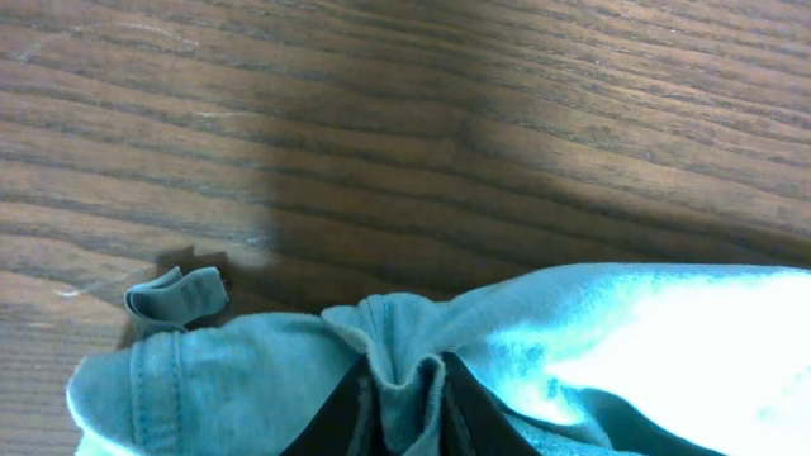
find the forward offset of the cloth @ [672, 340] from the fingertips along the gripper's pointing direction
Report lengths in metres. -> 0.037
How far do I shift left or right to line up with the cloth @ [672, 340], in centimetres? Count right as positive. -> 9.0
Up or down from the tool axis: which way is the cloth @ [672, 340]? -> down
